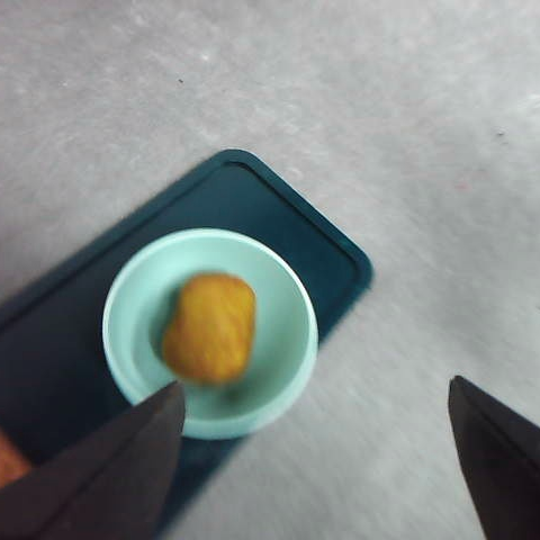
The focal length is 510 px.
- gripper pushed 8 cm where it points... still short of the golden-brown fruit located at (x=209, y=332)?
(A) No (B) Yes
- B
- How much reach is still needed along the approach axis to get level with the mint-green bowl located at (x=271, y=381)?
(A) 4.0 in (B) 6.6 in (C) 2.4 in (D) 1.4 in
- B
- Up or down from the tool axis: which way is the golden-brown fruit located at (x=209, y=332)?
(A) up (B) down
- B
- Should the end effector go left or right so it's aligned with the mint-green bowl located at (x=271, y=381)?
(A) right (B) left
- B
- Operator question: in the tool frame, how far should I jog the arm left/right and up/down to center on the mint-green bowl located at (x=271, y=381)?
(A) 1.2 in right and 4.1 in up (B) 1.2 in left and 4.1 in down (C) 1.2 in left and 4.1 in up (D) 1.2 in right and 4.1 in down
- B
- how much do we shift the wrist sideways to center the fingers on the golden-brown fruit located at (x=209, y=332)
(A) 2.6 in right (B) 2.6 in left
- B
